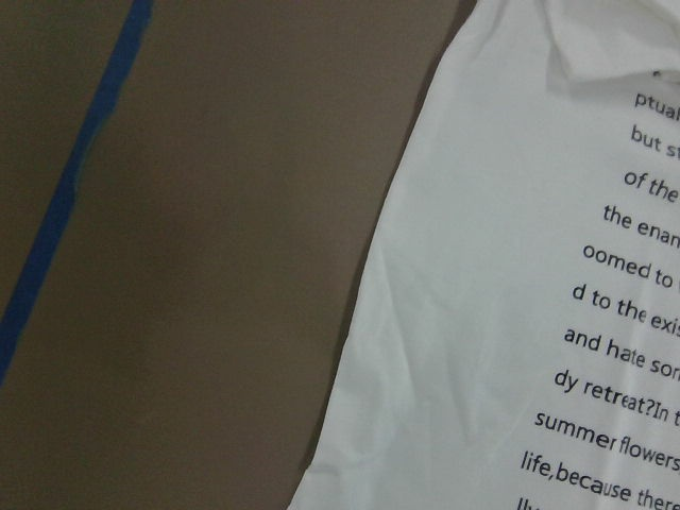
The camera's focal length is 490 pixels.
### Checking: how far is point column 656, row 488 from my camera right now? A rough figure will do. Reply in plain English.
Roughly 25 centimeters from the viewpoint.

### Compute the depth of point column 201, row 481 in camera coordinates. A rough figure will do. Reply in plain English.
22 centimeters or so.

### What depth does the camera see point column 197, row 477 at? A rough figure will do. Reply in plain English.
That's 22 centimeters.

